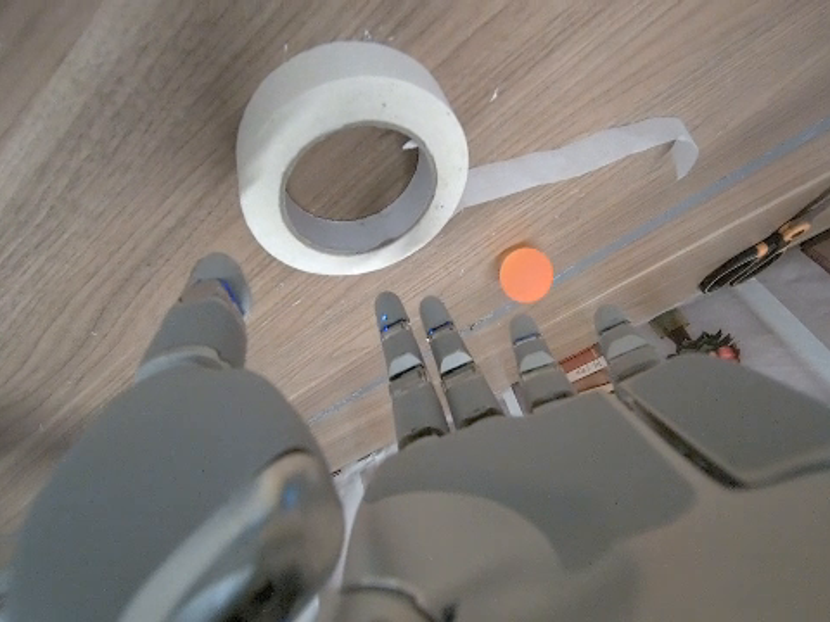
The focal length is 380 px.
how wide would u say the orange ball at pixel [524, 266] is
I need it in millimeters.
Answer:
41 millimeters
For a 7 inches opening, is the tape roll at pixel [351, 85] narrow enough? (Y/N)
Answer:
Y
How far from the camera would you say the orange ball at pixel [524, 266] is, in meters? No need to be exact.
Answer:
0.32 meters
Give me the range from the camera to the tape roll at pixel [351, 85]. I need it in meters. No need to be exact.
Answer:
0.15 meters
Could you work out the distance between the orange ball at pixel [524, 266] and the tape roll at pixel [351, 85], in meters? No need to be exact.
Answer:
0.21 meters
